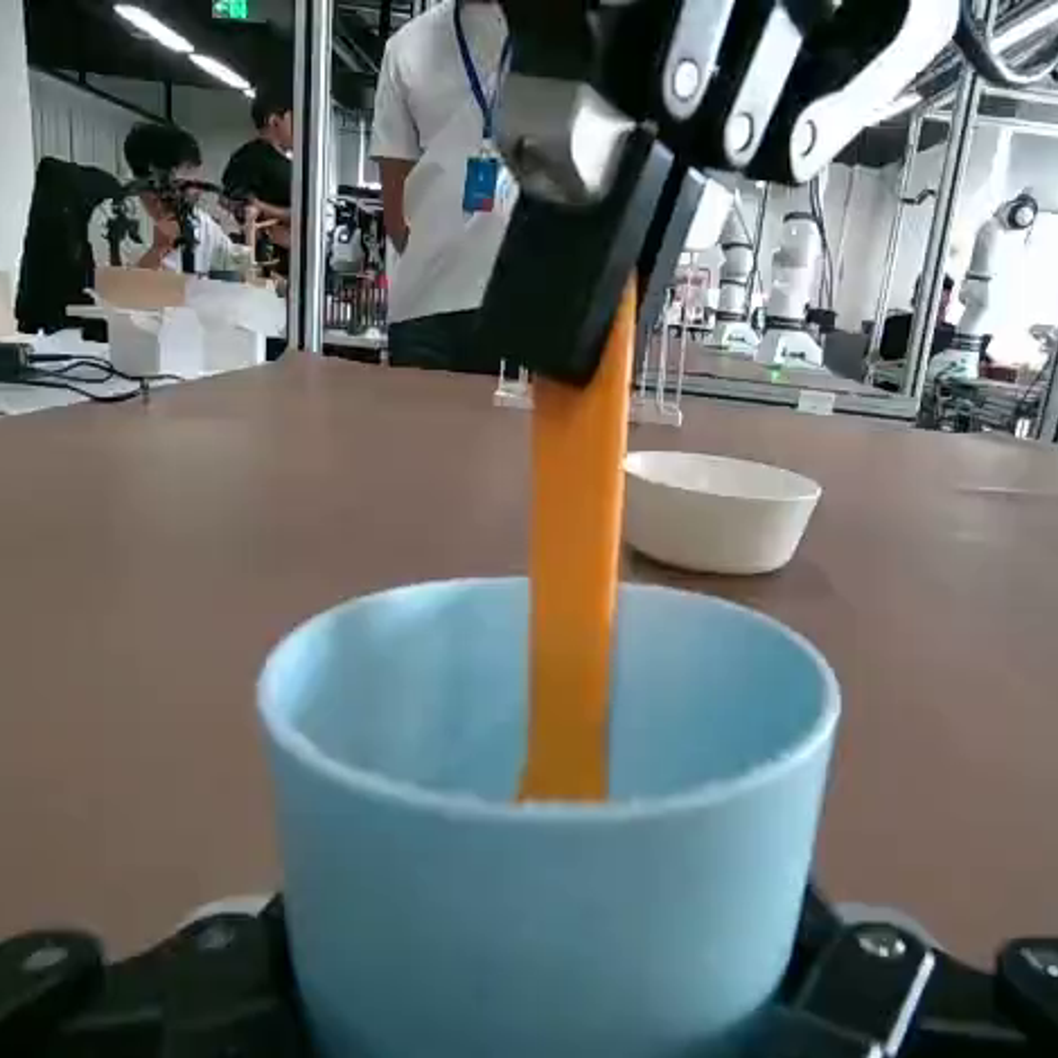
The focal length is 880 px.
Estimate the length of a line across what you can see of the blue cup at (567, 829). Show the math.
Actual size ≈ 5.6 cm
Opposite edges: (278, 829), (817, 829)
Size in pixels = 817 − 278 = 539 px
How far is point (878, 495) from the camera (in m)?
0.750
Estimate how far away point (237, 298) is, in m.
1.185
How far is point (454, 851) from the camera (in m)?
0.075
